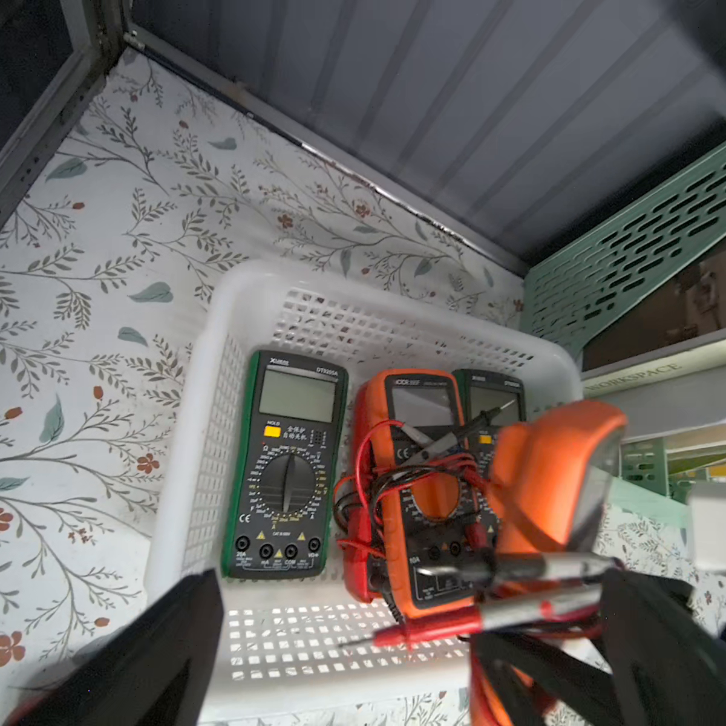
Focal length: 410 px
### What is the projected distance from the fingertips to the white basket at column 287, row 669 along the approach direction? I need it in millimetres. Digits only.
81

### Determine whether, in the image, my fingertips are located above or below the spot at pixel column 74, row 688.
Above

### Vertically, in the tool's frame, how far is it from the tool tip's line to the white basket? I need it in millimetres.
184 down

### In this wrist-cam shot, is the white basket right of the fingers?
Nope

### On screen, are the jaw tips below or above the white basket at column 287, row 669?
Above

